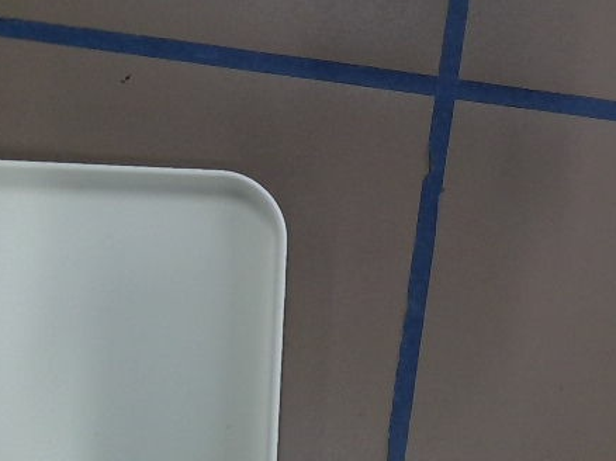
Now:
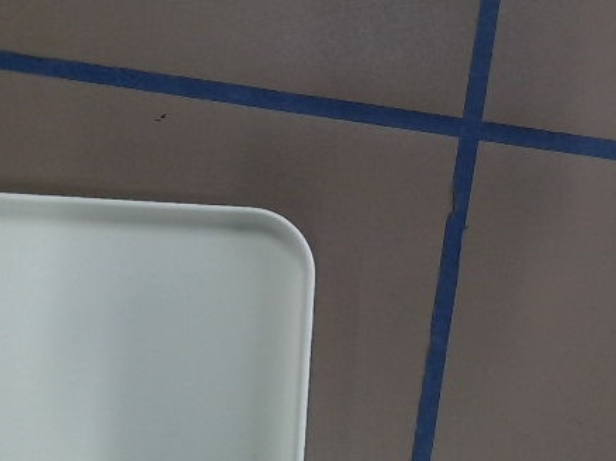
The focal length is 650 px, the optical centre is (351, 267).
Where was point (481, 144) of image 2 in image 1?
[458, 103]
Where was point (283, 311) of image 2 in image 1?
[255, 278]
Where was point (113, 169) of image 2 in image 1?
[77, 133]
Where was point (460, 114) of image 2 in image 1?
[435, 72]
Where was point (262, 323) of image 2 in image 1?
[234, 291]
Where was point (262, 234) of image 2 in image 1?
[232, 198]
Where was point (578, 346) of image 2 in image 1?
[559, 310]
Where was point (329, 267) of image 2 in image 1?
[302, 232]
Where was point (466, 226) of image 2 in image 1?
[443, 189]
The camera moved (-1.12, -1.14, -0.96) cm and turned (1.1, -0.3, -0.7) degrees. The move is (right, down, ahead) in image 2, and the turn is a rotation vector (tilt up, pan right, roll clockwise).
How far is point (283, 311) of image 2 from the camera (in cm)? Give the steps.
Match in image 1: (255, 278)
Lens distortion: small
With the camera's turn undone = (255, 278) rotated by (-1.1, 0.3, 0.7) degrees = (258, 289)
Disparity in x = 258 - 283 = -25 px
Pixels from centre = 258 - 351 = -93 px
Depth = (focal length × move right - pixels from centre × move ahead) / disparity = (650 × (-1.12) - (-93) × (-0.96)) / (-25) = (-728 - 89.28) / (-25) = -817.28 / (-25) = 32.7 cm
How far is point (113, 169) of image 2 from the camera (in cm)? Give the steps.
Match in image 1: (77, 133)
Lens distortion: small
With the camera's turn undone = (77, 133) rotated by (-1.1, 0.3, 0.7) degrees = (84, 143)
Disparity in x = 84 - 113 = -29 px
Pixels from centre = 84 - 351 = -267 px
Depth = (focal length × move right - pixels from centre × move ahead) / disparity = (650 × (-1.12) - (-267) × (-0.96)) / (-29) = (-728 - 256.32) / (-29) = -984.32 / (-29) = 33.9 cm
